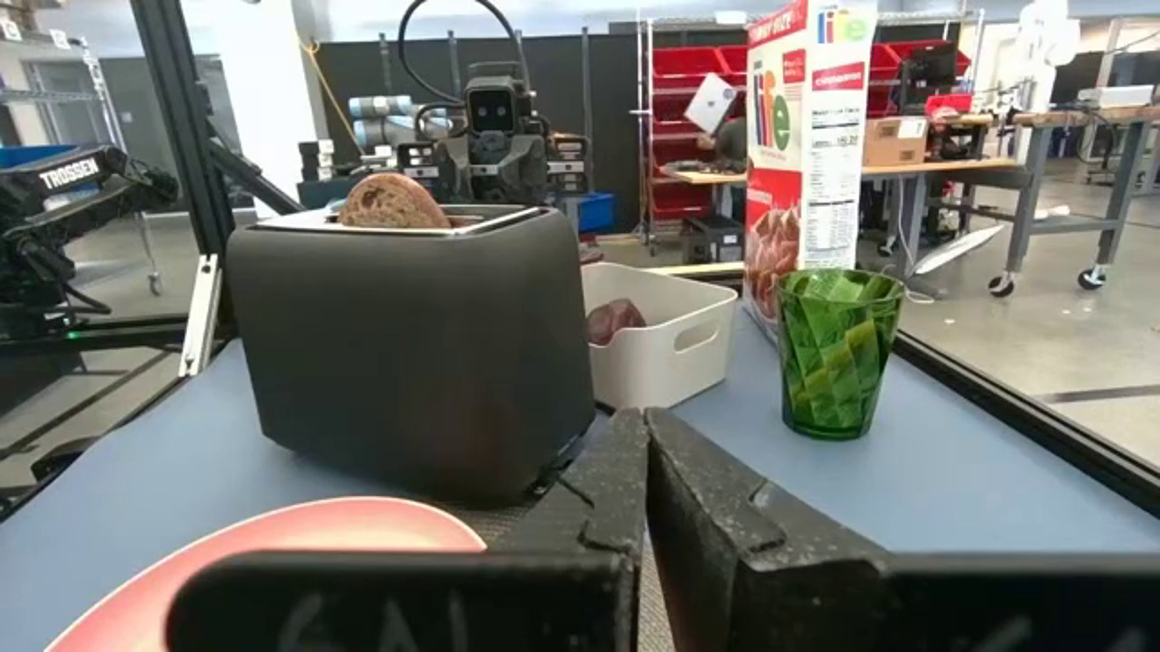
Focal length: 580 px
Suppose a tracker confused the two and placed the green cup at x=840, y=305 at the round browned bread at x=388, y=200's location. In the image, is its error toward the right or left?
left

To move the green cup at x=840, y=305 toward the middle of the image, do I slide it right or left?
left

